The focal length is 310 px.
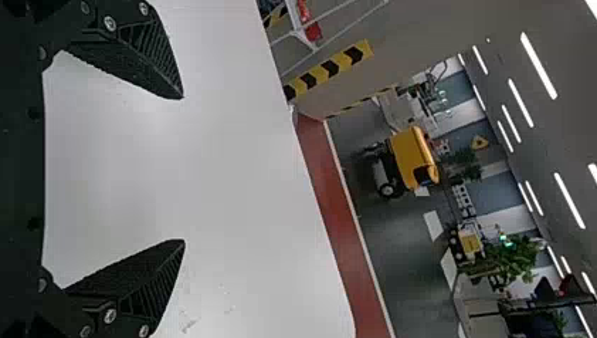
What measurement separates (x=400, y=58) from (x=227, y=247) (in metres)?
2.324

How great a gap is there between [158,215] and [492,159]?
14.289 meters

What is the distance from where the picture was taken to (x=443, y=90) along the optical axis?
39.821 feet

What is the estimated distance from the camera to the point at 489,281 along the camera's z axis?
793.3 cm

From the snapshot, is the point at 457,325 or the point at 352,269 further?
the point at 457,325

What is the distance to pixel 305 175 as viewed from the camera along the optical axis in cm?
56.5

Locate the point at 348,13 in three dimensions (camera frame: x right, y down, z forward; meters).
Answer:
(0.347, -1.086, 2.130)

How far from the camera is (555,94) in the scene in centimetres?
491.8

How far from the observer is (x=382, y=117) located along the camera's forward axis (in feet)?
20.428

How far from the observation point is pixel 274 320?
366 mm

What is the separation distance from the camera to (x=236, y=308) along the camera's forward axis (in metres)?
0.325

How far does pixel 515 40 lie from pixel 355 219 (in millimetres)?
5295

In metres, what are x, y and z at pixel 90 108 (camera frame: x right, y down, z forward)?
(-0.186, -0.054, 0.274)

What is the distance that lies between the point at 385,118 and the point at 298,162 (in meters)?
6.238

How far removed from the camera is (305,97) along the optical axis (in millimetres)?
2494

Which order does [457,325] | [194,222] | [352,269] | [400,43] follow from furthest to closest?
[457,325] > [352,269] > [400,43] > [194,222]

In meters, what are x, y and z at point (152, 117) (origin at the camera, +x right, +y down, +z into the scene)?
(-0.156, -0.055, 0.328)

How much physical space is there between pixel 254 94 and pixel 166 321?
36.6 centimetres

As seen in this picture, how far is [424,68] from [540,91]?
4.530 meters

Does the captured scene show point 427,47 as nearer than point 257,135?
No

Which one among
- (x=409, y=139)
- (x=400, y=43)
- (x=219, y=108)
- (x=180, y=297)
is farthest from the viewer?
(x=409, y=139)

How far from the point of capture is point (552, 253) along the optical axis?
10.373 m

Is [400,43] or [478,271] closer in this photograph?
[400,43]
